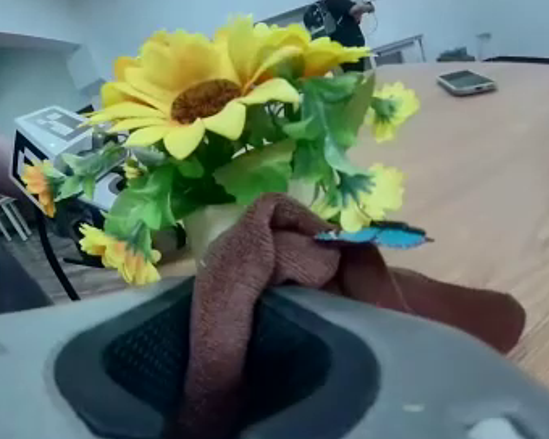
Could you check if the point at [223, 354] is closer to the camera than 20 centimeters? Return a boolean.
True
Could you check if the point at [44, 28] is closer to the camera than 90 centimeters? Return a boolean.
False
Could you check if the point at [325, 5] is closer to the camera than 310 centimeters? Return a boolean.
True
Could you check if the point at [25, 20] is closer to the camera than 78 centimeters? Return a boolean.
False
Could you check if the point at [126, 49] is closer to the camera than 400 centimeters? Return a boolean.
True
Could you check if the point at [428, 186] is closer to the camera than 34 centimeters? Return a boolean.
True
